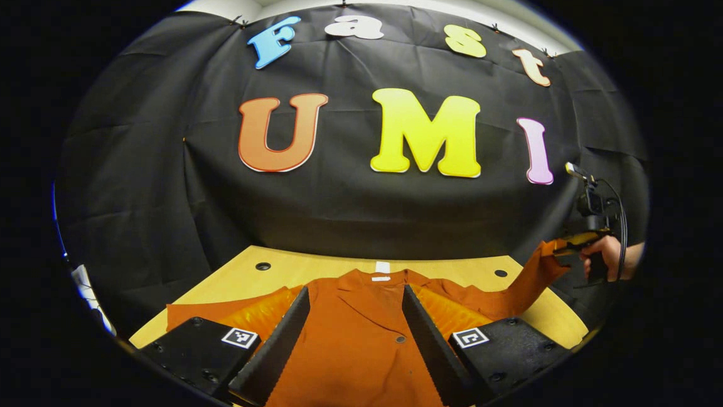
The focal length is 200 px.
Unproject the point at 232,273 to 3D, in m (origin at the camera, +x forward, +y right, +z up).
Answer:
(0.497, -0.403, -0.247)

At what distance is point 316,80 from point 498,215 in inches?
31.40

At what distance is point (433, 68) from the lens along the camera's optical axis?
1.598ft

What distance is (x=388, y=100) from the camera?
1.692 ft

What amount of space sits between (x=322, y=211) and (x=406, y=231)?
0.890 ft

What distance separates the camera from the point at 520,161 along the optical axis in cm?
52.4

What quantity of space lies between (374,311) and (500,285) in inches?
15.63

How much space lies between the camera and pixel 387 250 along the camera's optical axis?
0.654 meters

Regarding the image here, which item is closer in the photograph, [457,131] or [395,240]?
[457,131]

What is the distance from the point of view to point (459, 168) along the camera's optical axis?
54.7 cm

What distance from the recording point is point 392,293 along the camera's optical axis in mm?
488

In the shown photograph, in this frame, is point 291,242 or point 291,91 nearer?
point 291,91

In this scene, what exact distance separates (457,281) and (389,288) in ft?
0.708

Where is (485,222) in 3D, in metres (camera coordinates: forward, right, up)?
(0.592, 0.425, -0.070)

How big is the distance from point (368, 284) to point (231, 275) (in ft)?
1.390

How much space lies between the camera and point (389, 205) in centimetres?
58.1

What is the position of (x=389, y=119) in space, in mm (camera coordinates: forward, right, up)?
(527, 80, 274)

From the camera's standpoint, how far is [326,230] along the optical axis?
0.628 meters

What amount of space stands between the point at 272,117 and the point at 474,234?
31.80 inches

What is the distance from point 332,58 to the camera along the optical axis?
0.507 metres
